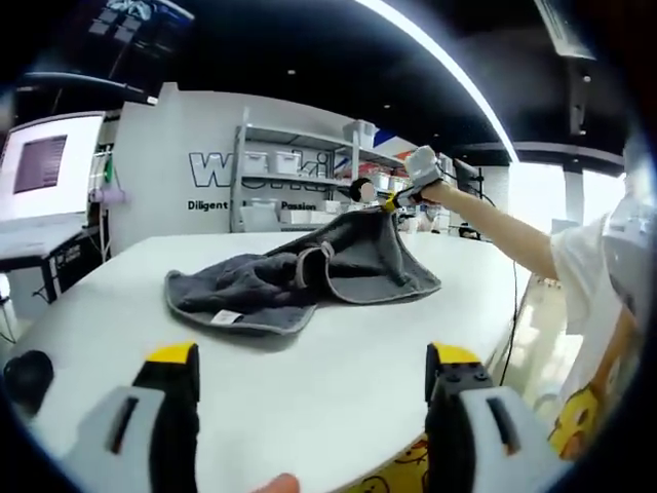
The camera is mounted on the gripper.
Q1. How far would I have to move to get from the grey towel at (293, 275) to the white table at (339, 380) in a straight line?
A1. Somewhere around 19.0 cm.

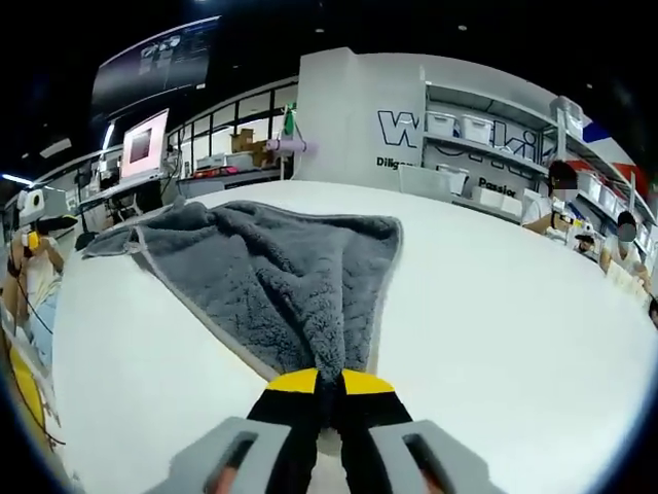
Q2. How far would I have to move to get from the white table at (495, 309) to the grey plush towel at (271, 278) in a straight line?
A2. Somewhere around 23.4 cm.

